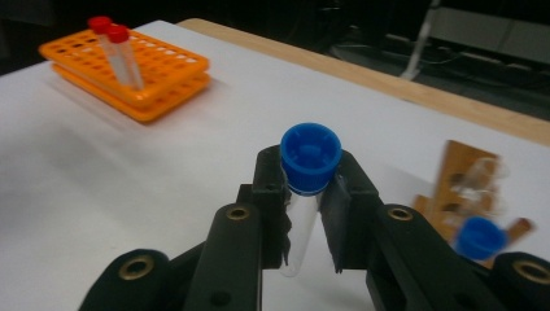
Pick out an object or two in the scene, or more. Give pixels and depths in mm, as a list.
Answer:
- blue-capped tube (305,195): 85 mm

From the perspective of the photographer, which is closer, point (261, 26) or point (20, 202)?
point (20, 202)

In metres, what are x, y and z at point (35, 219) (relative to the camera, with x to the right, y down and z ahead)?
(-0.224, 0.061, 0.262)

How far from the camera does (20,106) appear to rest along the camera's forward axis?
1.282 feet

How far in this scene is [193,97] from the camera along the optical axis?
40.7 cm

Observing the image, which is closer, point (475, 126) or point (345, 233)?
point (345, 233)

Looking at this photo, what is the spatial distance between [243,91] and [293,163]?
357mm

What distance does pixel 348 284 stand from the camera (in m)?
0.22

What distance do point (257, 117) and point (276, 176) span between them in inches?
11.91

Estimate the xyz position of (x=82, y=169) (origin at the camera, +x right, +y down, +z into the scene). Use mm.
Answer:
(-211, 15, 308)

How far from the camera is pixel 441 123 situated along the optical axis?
14.39 inches

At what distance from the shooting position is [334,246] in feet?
0.27

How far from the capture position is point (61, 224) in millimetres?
259

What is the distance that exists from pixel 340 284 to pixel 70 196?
0.27m

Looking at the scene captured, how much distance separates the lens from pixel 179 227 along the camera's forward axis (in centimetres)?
25.7

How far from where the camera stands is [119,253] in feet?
0.79

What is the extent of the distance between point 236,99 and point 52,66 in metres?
0.29

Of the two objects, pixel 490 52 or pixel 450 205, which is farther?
pixel 490 52
